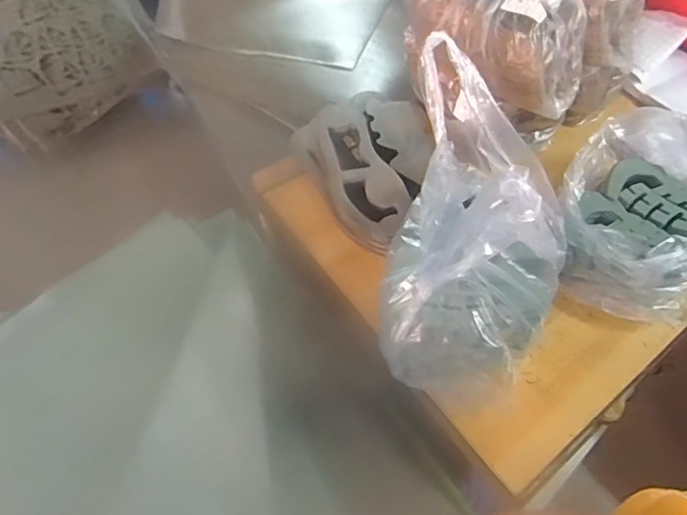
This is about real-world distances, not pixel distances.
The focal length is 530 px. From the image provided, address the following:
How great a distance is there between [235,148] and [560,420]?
1.207m

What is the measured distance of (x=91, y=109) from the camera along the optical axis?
2.099 meters

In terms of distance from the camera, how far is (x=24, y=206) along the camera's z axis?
7.210ft

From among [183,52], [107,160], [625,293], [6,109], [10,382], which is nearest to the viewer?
[625,293]

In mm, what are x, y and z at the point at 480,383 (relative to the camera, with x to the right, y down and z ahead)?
(178, 161, 653)

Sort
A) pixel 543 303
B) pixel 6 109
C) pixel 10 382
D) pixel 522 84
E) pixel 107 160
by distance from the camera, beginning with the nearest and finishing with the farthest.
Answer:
1. pixel 543 303
2. pixel 522 84
3. pixel 10 382
4. pixel 6 109
5. pixel 107 160

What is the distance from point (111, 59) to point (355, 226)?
1.716 metres

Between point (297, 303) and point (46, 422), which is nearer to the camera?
point (297, 303)

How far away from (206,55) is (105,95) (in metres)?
0.625

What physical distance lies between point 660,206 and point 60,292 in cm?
107.6

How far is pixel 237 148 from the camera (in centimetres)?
158.5

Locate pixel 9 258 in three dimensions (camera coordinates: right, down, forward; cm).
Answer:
(-120.7, 0.2, 222.2)

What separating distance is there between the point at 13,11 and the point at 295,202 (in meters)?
2.041

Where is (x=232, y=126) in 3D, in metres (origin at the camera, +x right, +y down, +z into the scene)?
(-0.303, -0.379, 1.590)

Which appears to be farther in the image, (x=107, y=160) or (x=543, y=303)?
(x=107, y=160)

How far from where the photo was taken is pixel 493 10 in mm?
795

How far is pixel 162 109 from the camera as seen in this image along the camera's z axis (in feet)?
7.226

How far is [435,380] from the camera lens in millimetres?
673

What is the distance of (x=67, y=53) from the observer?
85.13 inches

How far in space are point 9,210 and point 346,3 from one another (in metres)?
1.456

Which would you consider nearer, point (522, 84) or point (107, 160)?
point (522, 84)

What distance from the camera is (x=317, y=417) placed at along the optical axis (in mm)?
823

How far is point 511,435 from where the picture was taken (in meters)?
0.634
